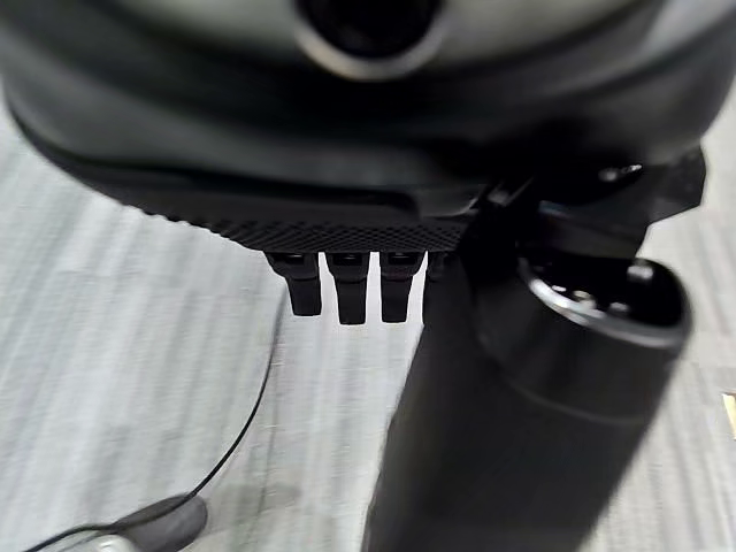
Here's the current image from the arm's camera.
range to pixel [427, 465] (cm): 7.9
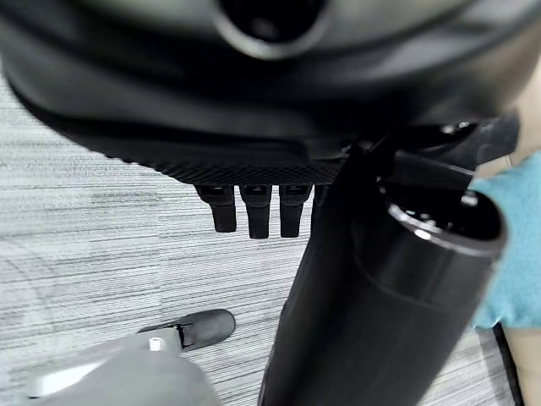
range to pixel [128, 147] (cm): 6.2
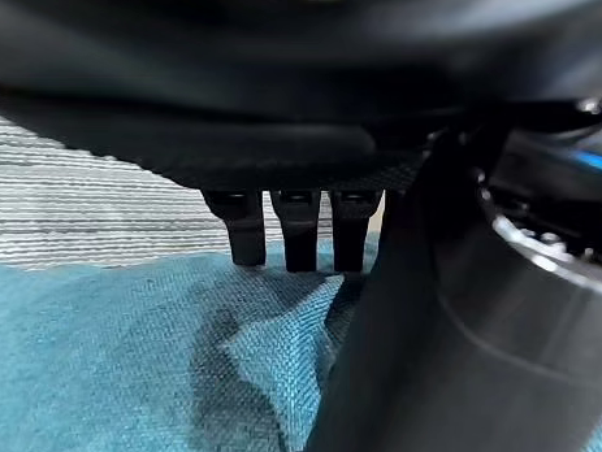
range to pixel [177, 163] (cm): 7.7
